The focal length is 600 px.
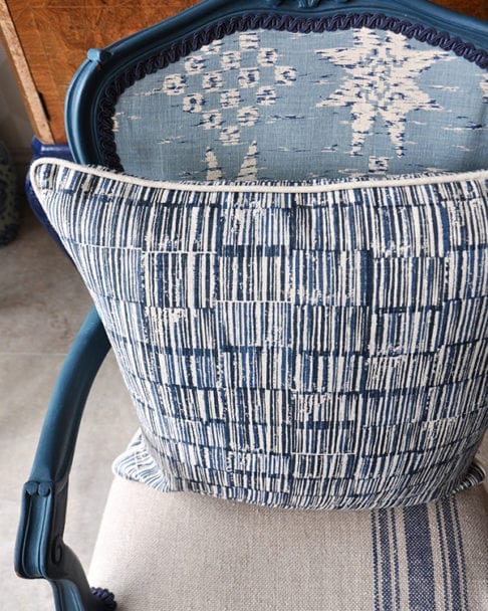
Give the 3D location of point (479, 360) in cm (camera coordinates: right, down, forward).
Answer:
(18, 4, 46)

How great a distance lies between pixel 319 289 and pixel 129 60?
265mm

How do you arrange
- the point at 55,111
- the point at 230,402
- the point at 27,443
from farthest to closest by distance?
the point at 27,443 > the point at 55,111 > the point at 230,402

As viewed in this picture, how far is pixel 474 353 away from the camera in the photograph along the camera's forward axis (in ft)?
1.49

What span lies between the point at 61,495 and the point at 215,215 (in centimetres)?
28

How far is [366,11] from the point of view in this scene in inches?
19.8

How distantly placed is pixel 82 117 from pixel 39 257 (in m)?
0.93

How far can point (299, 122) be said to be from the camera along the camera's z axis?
1.78 feet

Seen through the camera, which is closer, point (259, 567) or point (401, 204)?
point (401, 204)

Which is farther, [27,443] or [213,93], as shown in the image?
[27,443]

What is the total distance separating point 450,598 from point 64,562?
0.35 meters

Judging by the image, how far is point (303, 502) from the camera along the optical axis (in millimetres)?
576

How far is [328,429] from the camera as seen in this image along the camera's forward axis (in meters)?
0.50

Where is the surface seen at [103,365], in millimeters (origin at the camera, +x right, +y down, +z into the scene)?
(-278, 119, 1188)

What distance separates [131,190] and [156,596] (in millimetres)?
377

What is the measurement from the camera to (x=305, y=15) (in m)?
0.51

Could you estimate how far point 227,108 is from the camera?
1.76ft

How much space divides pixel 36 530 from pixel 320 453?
0.80 feet

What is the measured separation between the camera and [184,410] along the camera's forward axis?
0.50 m

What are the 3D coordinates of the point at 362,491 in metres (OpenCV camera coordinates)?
(0.11, 0.17, 0.56)

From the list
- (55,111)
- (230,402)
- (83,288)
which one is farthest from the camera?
(83,288)

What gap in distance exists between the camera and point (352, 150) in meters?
0.55

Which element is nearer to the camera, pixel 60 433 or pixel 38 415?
pixel 60 433
